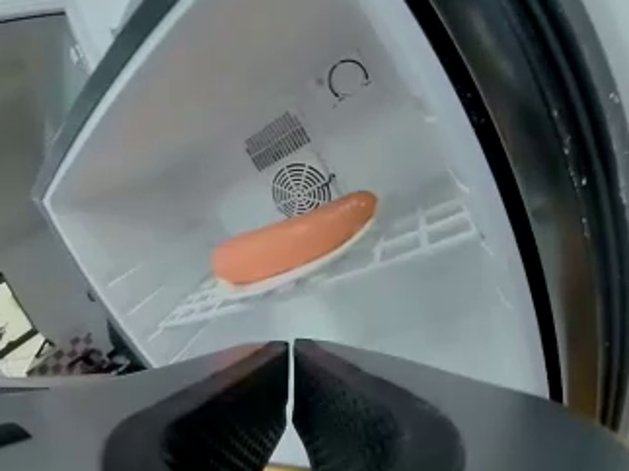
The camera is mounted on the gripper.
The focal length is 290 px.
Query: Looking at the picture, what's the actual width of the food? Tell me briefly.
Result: 4.0 cm, roughly.
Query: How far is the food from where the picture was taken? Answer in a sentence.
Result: It's about 24.5 cm away.
